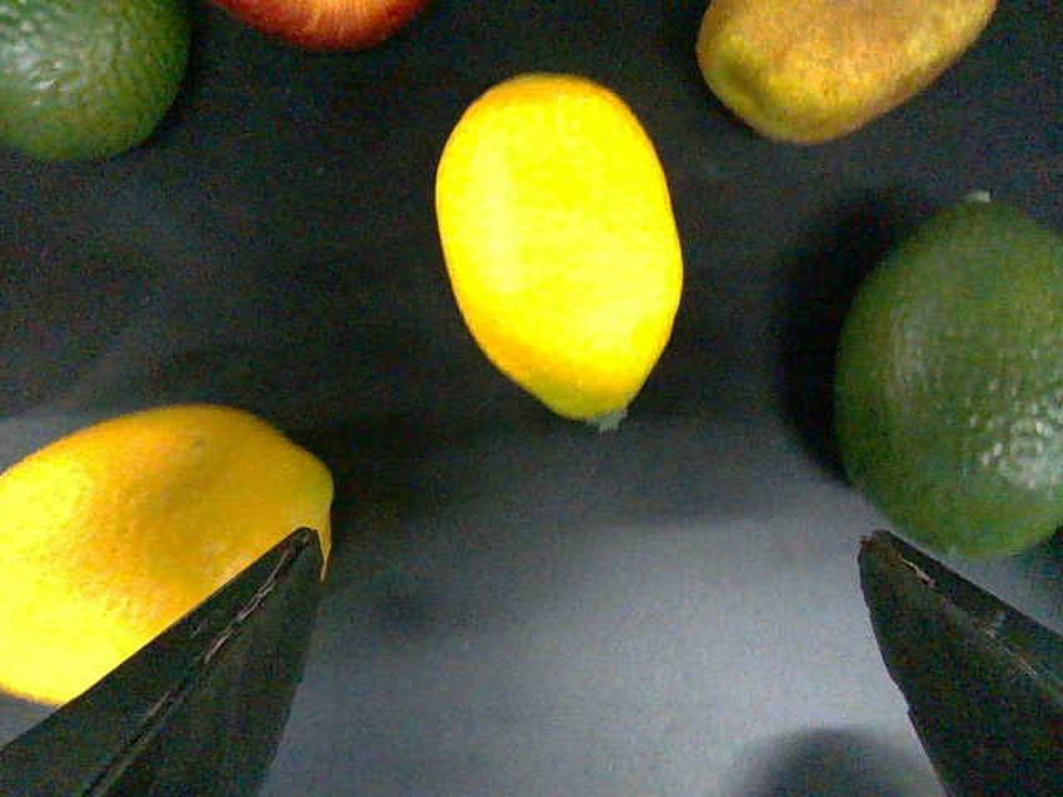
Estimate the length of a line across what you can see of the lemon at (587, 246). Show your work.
True size ~ 5.1 cm
Edges: (449, 276), (676, 228)
Apparent size = sqrt((676 - 449)**2 + (276 - 228)**2) = 232 px
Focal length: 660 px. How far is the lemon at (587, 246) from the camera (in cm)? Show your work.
Depth = focal length * true size / apparent size = 660 * 5.1 / 232 = 14.5 cm
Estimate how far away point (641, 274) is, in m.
0.135
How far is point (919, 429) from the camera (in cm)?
13.8
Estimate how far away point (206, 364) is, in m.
0.186
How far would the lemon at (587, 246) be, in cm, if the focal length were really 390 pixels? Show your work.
Depth = focal length * true size / apparent size = 390 * 5.1 / 232 = 8.6 cm
